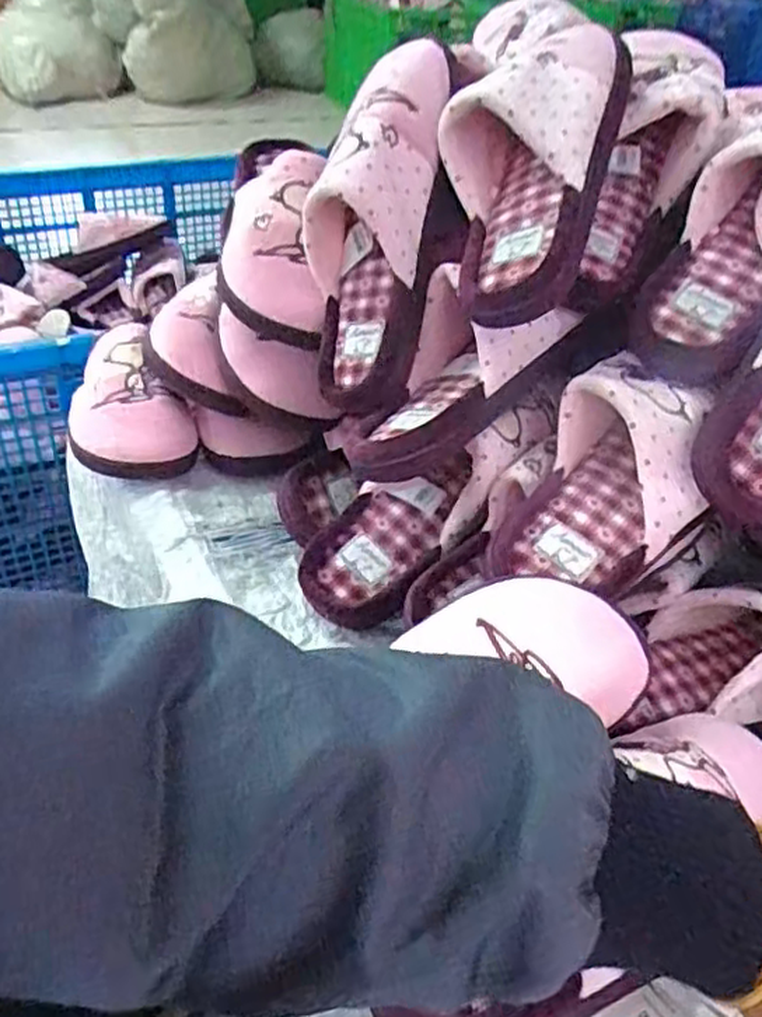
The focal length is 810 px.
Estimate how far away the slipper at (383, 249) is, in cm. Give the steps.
Edges: (386, 53), (383, 404)
Real span across the line of sight ≈ 23.3 cm
Span in the image = √((386 - 383)² + (404 - 53)²) = 351 px
Depth = focal length · real span / span in the image = 810 · 23.3 / 351 = 53.8 cm
